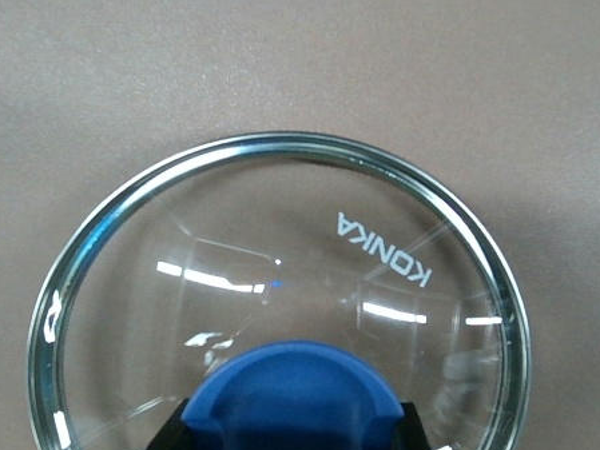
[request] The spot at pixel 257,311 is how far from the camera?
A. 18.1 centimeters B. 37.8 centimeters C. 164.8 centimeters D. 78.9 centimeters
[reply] A.
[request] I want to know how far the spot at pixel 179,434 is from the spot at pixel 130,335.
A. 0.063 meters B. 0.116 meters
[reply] A.
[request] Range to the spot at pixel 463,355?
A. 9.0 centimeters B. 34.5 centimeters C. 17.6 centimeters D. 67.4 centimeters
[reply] C.
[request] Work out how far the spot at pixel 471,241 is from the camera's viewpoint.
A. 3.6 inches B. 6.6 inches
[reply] B.
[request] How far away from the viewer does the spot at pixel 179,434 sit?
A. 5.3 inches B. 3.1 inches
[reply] A.
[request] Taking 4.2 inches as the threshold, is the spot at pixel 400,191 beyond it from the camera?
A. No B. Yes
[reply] B.
